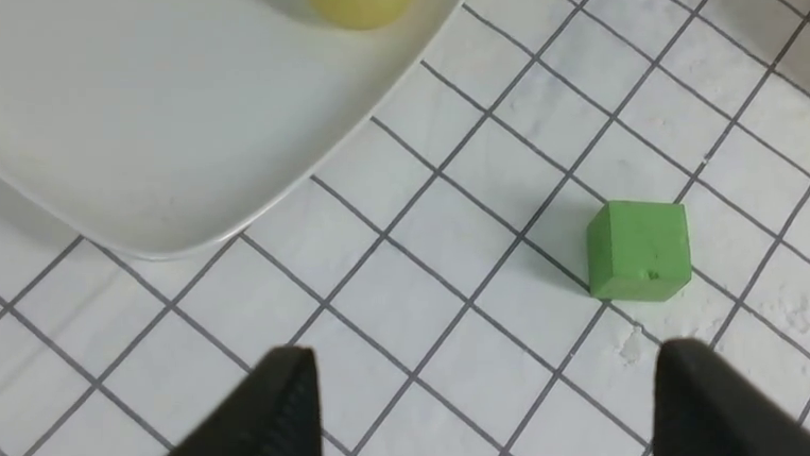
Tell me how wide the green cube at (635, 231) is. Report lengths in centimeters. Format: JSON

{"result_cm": 4.3}

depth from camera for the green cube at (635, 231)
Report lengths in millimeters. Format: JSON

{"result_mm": 405}

